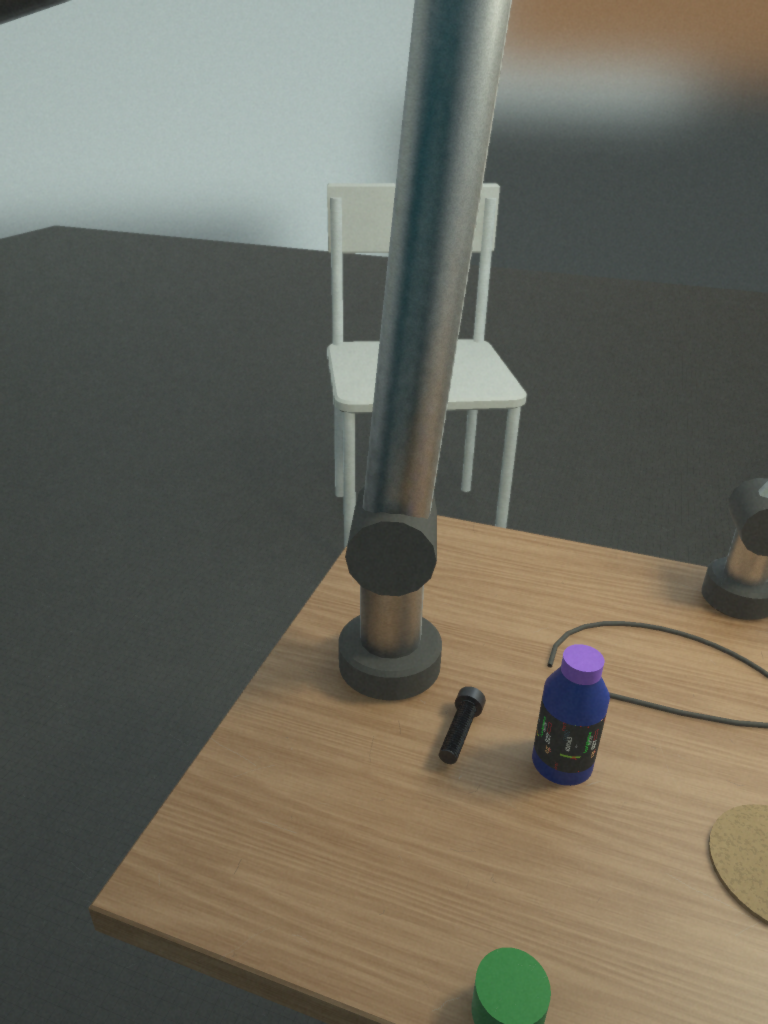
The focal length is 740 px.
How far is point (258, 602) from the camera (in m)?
1.754
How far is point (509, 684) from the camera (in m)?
0.684
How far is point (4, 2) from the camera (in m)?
0.430
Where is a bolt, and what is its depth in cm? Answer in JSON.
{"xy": [461, 722], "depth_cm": 61.7}
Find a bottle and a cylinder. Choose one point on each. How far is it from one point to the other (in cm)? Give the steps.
Bottle: at (571, 717), depth ≈ 55.1 cm
Cylinder: at (510, 989), depth ≈ 42.9 cm
Offset in the image plane ≈ 14.0 cm
Depth offset = 55.1 - 42.9 = 12.2 cm
Straight-line distance = √(offset in the image plane² + depth offset²) = √(14.0² + 12.2²) = 18.6 cm
